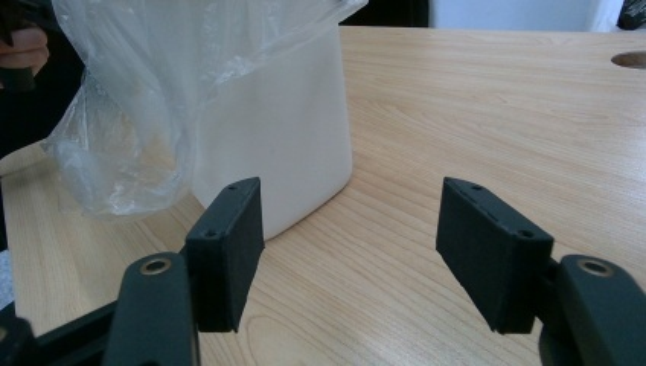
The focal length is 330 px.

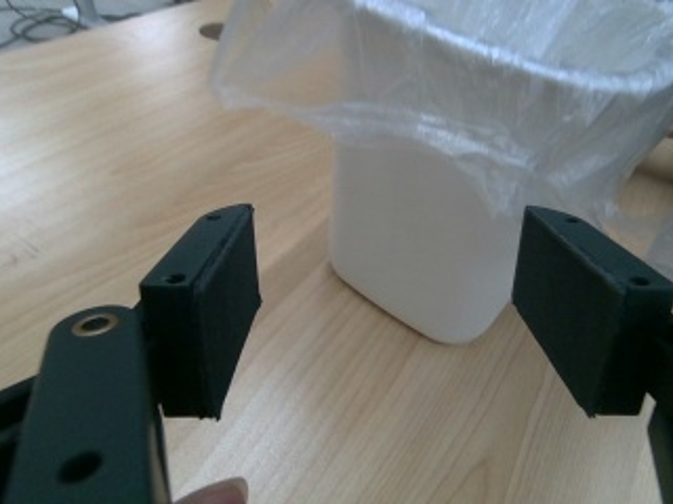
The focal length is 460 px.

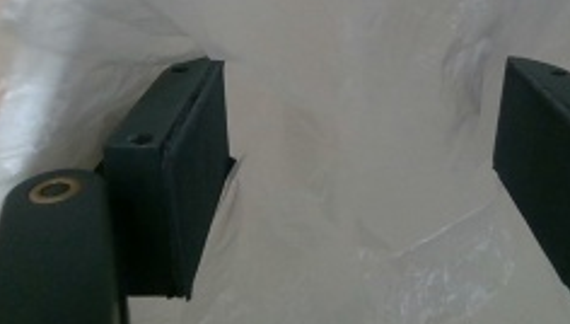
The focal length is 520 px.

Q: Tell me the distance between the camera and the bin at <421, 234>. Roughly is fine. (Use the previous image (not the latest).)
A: Maybe 20 cm.
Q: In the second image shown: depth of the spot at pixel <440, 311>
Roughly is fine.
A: Roughly 23 cm.
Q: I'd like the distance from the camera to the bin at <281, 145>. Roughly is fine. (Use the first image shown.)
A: The bin at <281, 145> sits about 19 cm away.
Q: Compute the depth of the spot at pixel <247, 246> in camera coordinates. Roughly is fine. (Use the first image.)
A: Somewhere near 9 cm.
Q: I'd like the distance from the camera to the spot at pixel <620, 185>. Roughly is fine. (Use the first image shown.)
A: Depth: 20 cm.
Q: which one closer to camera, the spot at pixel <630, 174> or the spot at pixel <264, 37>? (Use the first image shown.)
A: That would be the spot at pixel <264, 37>.
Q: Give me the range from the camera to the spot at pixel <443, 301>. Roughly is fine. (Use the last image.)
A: The spot at pixel <443, 301> sits about 15 cm away.
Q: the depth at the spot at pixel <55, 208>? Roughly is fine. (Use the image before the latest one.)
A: Looks like 29 cm.
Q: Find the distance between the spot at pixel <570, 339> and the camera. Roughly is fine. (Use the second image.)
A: Roughly 9 cm.
